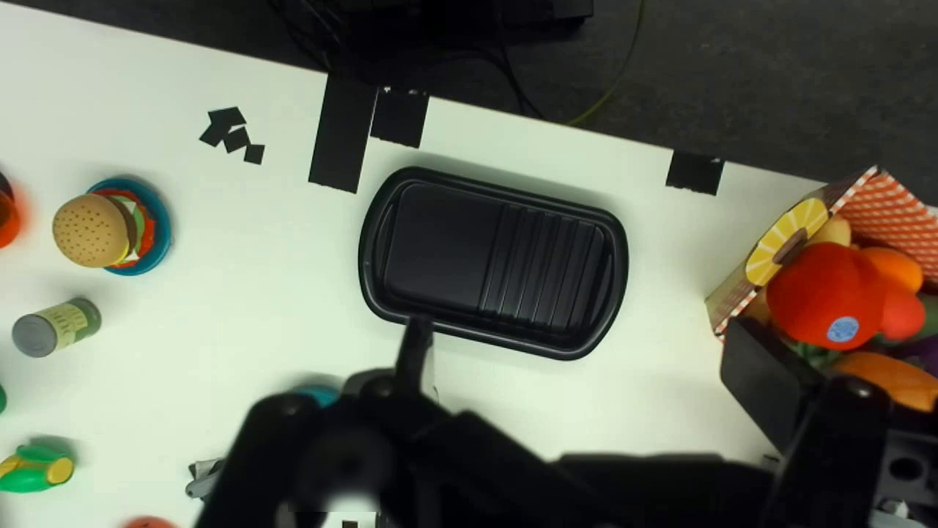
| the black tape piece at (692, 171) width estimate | 3.4 cm |
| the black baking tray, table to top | 2.7 cm |
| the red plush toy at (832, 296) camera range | 39.7 cm |
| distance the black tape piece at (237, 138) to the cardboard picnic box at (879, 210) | 58.1 cm |
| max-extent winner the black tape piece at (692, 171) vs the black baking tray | The black baking tray |
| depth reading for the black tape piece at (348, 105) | 52.1 cm |
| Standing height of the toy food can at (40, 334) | 6.1 cm |
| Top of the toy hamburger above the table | 6.4 cm |
